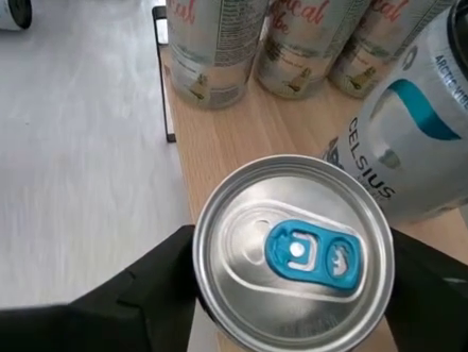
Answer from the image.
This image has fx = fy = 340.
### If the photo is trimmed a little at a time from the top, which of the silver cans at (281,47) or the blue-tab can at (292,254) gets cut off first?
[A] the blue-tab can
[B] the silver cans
[B]

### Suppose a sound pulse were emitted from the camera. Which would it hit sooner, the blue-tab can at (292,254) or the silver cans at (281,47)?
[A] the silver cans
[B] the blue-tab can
[B]

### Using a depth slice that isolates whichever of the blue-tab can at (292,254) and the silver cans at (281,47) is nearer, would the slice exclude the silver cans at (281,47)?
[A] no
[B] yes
[B]

